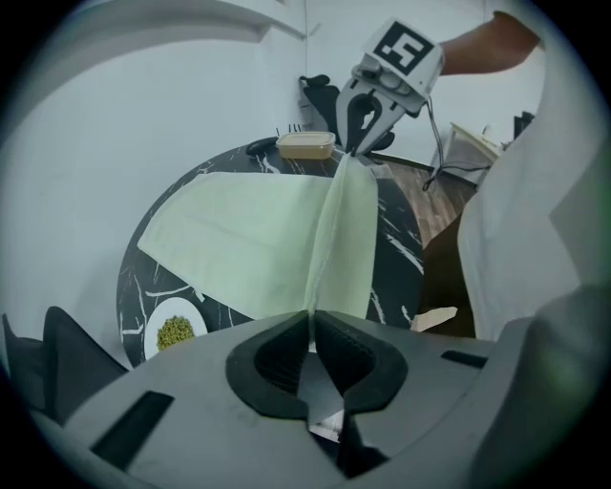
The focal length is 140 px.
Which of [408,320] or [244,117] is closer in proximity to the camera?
[408,320]

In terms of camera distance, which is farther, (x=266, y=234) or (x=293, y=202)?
(x=293, y=202)

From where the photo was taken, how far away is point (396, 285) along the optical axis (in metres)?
0.176

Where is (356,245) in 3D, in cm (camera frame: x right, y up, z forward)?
(7.3, -0.4, 20.6)

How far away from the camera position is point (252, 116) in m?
0.784

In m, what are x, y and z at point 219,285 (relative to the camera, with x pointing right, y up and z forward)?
(-0.134, -0.063, 0.195)

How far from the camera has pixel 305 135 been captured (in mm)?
383

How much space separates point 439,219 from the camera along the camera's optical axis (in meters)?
1.045

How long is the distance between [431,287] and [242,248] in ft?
1.294

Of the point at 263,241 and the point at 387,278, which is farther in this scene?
the point at 263,241

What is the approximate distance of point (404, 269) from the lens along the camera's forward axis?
0.186 metres

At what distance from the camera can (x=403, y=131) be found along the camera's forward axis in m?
1.212

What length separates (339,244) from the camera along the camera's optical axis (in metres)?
0.204

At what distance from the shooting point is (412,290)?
0.169m

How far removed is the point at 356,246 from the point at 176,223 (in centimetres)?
41.2

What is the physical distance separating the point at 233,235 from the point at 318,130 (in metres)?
1.759

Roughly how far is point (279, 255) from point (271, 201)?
13.0 centimetres
